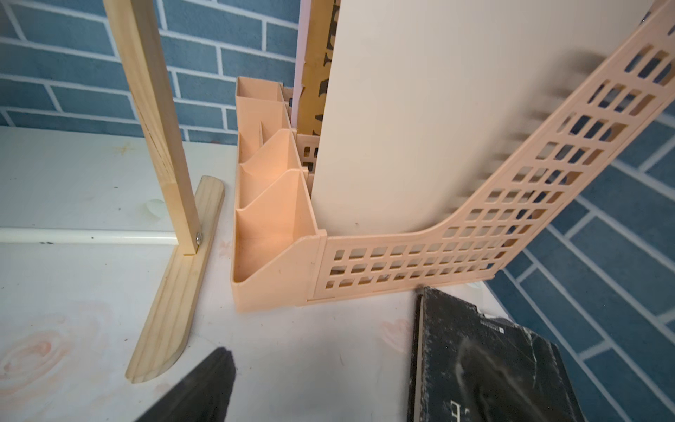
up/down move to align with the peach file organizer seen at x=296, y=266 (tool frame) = down: 3.2 cm
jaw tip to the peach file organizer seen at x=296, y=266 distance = 10.8 cm
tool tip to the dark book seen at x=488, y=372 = 5.1 cm
